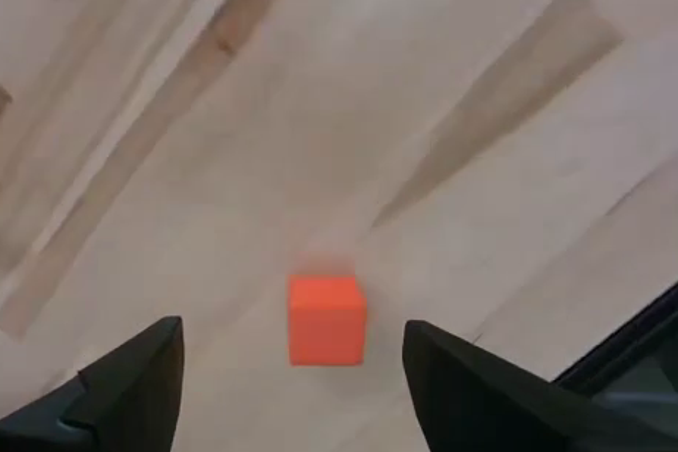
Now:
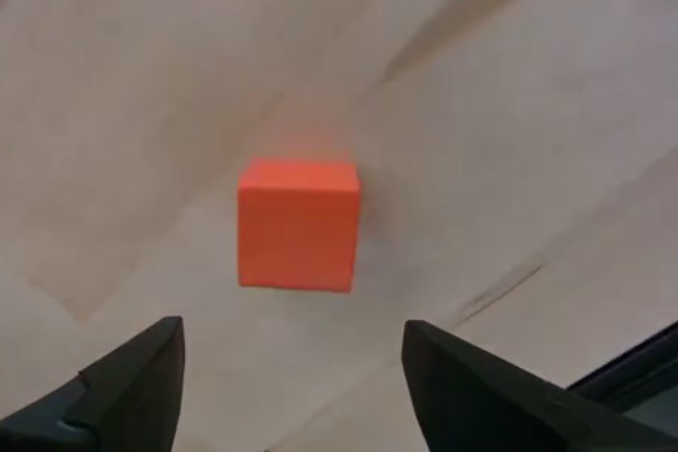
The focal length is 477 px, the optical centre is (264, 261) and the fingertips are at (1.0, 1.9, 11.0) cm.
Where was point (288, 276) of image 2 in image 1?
[325, 360]
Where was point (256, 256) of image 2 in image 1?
[301, 346]
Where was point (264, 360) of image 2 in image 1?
[298, 413]
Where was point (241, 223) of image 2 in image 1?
[290, 327]
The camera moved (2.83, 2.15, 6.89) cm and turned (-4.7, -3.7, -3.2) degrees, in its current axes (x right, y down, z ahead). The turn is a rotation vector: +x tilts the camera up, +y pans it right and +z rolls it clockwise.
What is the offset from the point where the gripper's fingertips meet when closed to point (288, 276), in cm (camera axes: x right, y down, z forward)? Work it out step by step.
Same point in image 1: (325, 360)
Lens distortion: small
Without the rotation = (325, 360) rotated by (4.7, 3.7, 3.2) degrees = (351, 325)
Parallax in x = 351 - 288 = 63 px
Pixels from centre = 351 - 264 = 87 px
Depth = (focal length × move right - pixels from centre × move ahead) / parallax = (477 × 2.83 - 87 × 6.89) / 63 = (1349.91 - 599.43) / 63 = 750.48 / 63 = 11.9 cm
Right of the camera = (x - centre x) × depth / focal length = (288 - 264) × 11.9 / 477 = 0.6 cm
Down from the camera = (y - centre y) × depth / focal length = (276 - 261) × 11.9 / 477 = 0.4 cm
Offset = (right, down, depth) - fingertips = (0.6, 0.4, 11.9) - (1.0, 1.9, 11.0) = (-0.4, -1.5, 0.9) cm
Between the fingers? maybe
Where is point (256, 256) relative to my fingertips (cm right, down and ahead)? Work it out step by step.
Same point in image 1: (301, 346)
Lens distortion: small
Without the rotation = (301, 346) rotated by (4.7, 3.7, 3.2) degrees = (328, 309)
Parallax in x = 328 - 256 = 72 px
Pixels from centre = 328 - 264 = 64 px
Depth = (focal length × move right - pixels from centre × move ahead) / parallax = (477 × 2.83 - 64 × 6.89) / 72 = (1349.91 - 440.96) / 72 = 908.95 / 72 = 12.6 cm
Right of the camera = (x - centre x) × depth / focal length = (256 - 264) × 12.6 / 477 = -0.2 cm
Down from the camera = (y - centre y) × depth / focal length = (256 - 261) × 12.6 / 477 = -0.1 cm
Offset = (right, down, depth) - fingertips = (-0.2, -0.1, 12.6) - (1.0, 1.9, 11.0) = (-1.2, -2.0, 1.6) cm
Between the fingers? no
